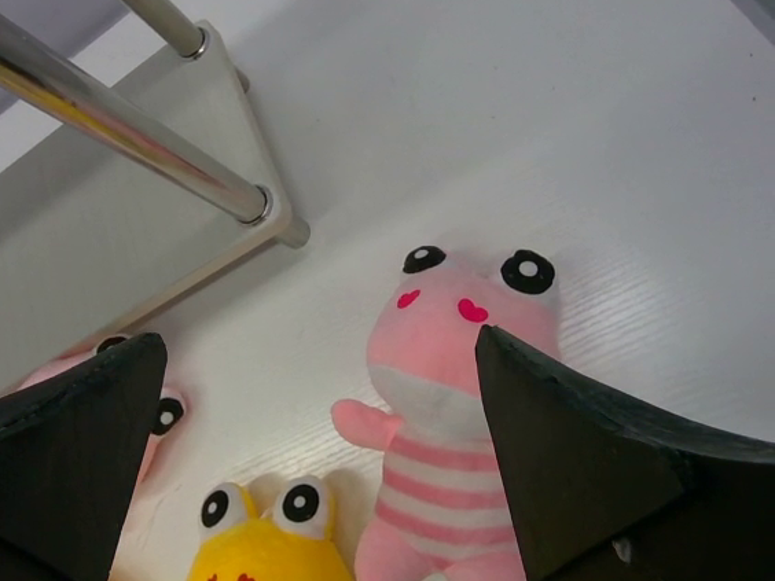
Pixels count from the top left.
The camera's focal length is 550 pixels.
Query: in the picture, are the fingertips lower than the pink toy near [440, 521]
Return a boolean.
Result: False
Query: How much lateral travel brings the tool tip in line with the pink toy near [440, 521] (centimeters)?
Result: Right by 5.8 centimeters
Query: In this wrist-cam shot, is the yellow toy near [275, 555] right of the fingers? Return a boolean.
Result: False
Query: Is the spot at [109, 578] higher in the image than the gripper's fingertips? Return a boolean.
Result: False
